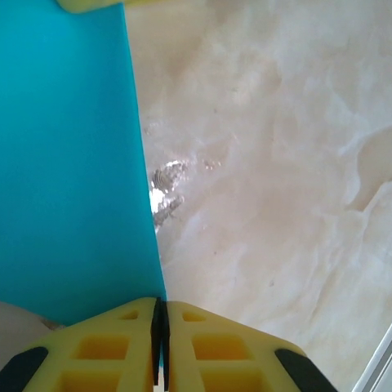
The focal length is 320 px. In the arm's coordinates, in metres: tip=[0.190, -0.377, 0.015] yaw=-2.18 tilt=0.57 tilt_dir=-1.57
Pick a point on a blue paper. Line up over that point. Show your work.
Blue paper: at (26, 147)
Spot straight below the gripper: (158, 313)
Offset right in the picture ≈ -0.035 m
Offset up in the picture ≈ 0.048 m
Picture right, in the arm's axes = (cos(yaw), sin(yaw)) = (cos(-2.18), sin(-2.18)) = (-0.572, -0.820)
Picture up, in the arm's axes = (-sin(yaw), cos(yaw)) = (0.820, -0.572)
Move = offset right × picture right + offset up × picture up = -0.035 × (-0.572, -0.820) + 0.048 × (0.820, -0.572) = (0.059, 0.001) m
Goal = tip + move = (0.190, -0.377) + (0.059, 0.001) = (0.249, -0.376) m
Distance to move = √(0.059² + 0.001²) = 0.059 m
Lined up before the move (within 0.02 m)? 0.059 ≥ 0.02, so no
